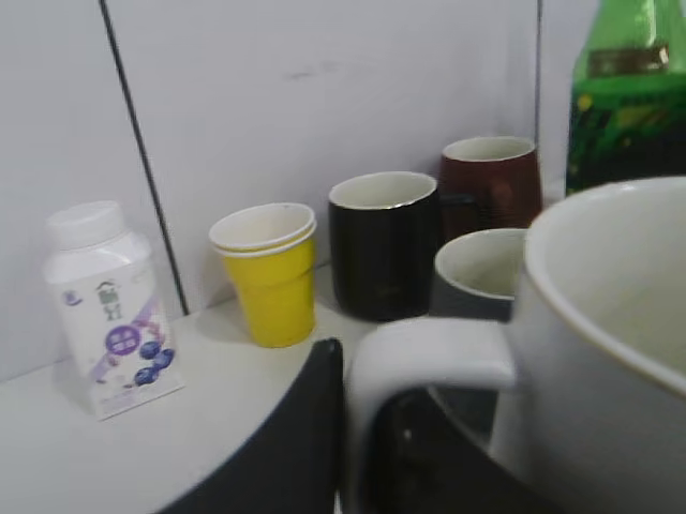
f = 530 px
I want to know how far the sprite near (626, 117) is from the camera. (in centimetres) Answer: I'd estimate 42.4 centimetres.
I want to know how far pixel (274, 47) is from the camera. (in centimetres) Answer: I'd estimate 40.3 centimetres.
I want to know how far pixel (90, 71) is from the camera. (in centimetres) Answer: I'd estimate 34.5 centimetres.
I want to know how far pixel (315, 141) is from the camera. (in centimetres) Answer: I'd estimate 44.3 centimetres.
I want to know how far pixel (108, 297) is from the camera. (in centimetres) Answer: I'd estimate 29.9 centimetres.
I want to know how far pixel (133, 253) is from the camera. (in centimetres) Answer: I'd estimate 30.6 centimetres.
